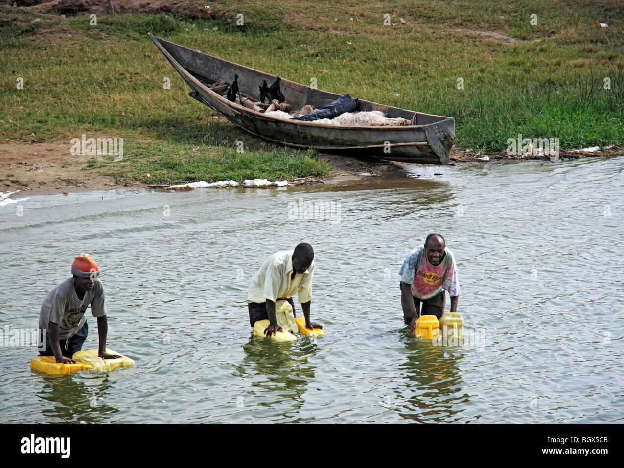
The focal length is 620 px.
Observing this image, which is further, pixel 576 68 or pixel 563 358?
pixel 576 68

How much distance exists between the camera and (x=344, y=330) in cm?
629

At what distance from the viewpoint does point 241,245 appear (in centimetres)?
898

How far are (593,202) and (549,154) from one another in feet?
12.4

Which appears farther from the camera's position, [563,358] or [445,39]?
[445,39]

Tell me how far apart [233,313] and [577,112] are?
1223 cm

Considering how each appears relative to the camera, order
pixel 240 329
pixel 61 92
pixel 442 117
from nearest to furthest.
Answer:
1. pixel 240 329
2. pixel 442 117
3. pixel 61 92

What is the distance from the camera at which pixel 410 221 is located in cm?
1005

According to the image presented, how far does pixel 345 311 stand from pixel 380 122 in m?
7.50

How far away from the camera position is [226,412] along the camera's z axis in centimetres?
479

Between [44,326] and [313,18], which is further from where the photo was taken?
[313,18]

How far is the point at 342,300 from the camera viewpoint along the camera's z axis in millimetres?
7057

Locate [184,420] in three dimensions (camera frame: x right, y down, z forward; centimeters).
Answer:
(-96, 140, 467)

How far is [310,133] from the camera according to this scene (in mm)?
13524

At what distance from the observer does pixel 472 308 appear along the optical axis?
22.1 ft

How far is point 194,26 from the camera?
2409cm

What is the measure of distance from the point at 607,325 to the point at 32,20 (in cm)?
2395

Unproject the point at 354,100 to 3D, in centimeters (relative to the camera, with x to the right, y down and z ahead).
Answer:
(101, -316, 1471)

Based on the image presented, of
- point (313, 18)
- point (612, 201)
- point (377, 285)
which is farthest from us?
point (313, 18)

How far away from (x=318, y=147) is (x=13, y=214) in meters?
6.38

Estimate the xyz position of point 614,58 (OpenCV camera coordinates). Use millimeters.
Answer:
(10191, -5912, 20886)

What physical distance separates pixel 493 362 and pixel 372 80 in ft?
48.7

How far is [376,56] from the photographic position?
827 inches
